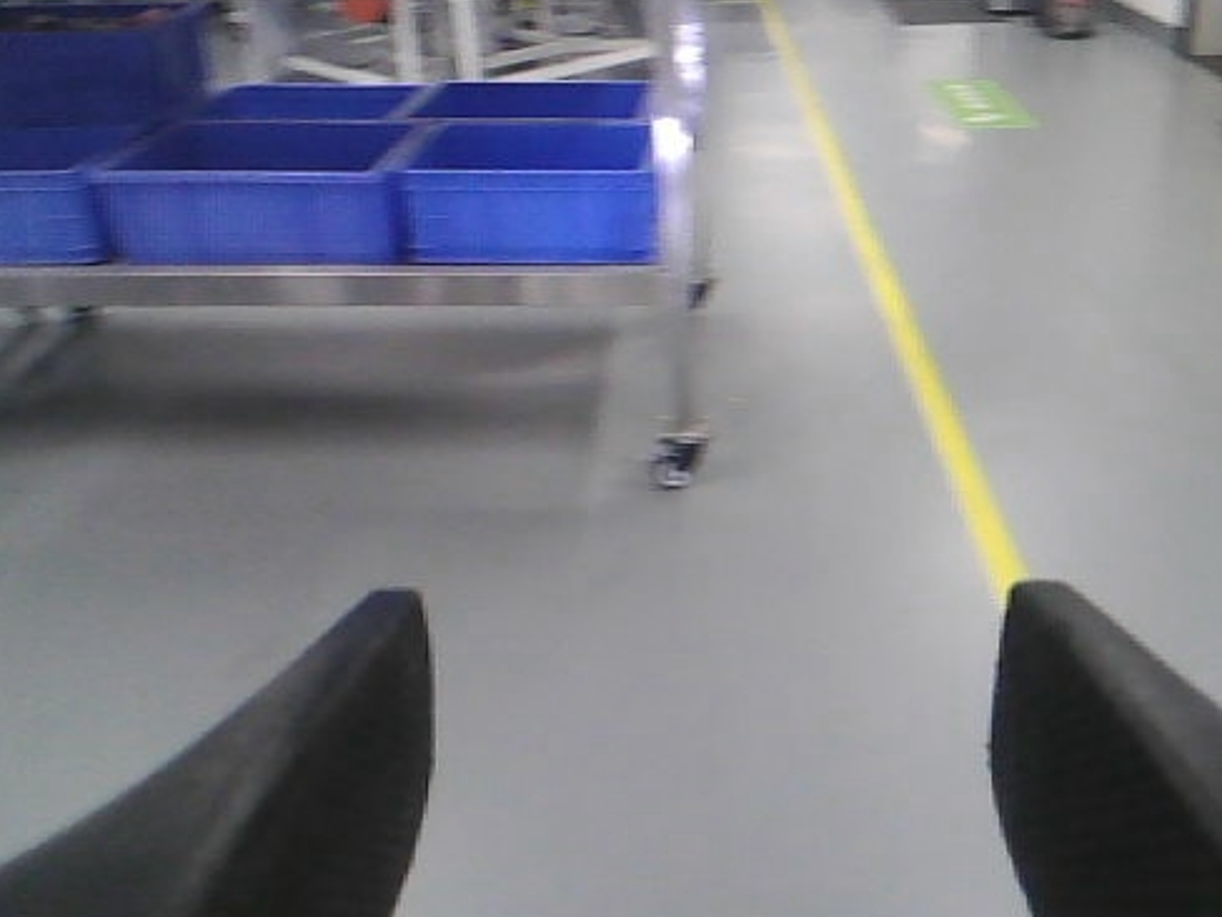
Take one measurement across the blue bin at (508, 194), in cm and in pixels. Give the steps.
Physical size ~ 40.1 cm
Endpoints: (404, 194), (657, 194)
Size in pixels = 657 - 404 = 253 px
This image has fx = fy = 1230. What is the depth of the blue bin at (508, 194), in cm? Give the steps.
Distance from the camera = focal length * physical size / size in pixels = 1230 * 40.1 / 253 = 195.0 cm
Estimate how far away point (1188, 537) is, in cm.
177.7
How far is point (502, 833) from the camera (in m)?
1.417
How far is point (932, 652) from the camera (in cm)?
154.3
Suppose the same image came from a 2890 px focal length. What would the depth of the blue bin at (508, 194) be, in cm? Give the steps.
Distance from the camera = focal length * physical size / size in pixels = 2890 * 40.1 / 253 = 458.1 cm
